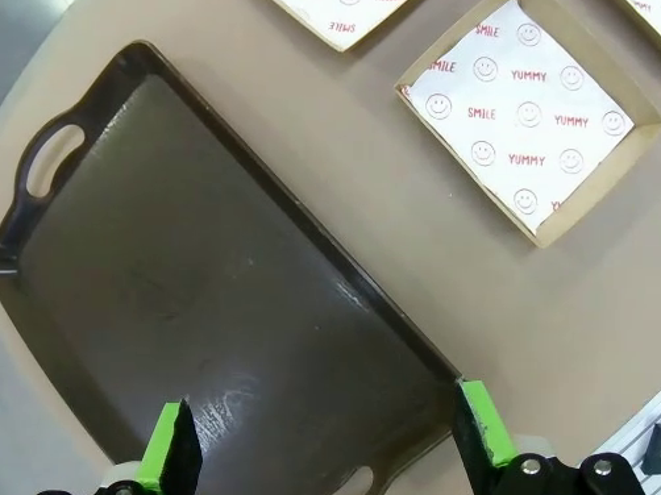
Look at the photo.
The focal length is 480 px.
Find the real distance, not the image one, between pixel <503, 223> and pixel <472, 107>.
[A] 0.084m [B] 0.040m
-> [A] 0.084m
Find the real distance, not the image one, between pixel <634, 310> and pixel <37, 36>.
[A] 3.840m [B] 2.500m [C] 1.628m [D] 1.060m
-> [C] 1.628m
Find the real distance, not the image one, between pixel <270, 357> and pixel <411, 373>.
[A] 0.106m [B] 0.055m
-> [A] 0.106m
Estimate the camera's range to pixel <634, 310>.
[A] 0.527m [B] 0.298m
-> [B] 0.298m
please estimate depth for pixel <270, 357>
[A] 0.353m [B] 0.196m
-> [A] 0.353m
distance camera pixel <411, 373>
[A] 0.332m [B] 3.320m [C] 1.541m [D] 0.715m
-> [A] 0.332m
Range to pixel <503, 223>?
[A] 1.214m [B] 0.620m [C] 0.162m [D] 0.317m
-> [D] 0.317m
